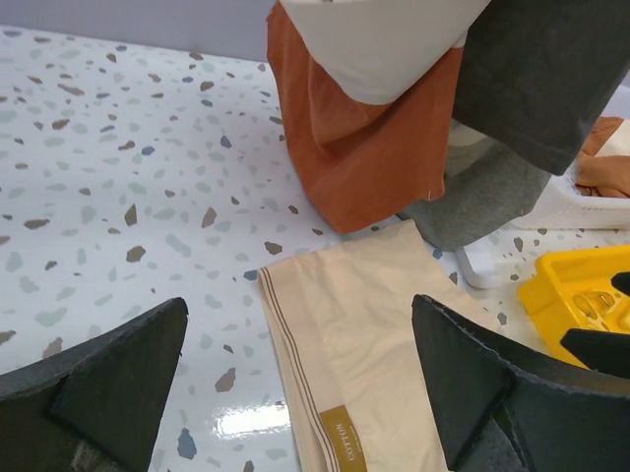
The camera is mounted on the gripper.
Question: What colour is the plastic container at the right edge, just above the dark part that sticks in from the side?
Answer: The container is yellow.

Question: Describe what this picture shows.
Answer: Two dark gripper fingers reach over a cloth lying on a speckled surface, with more cloths hanging above it and plastic containers to the right.

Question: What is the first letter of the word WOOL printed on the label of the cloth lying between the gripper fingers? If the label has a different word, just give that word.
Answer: COTTON

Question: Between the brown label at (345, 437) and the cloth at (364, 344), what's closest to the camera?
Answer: Between the cloth at (364, 344) and the brown label at (345, 437), the nearer to the camera turns out to be the brown label.

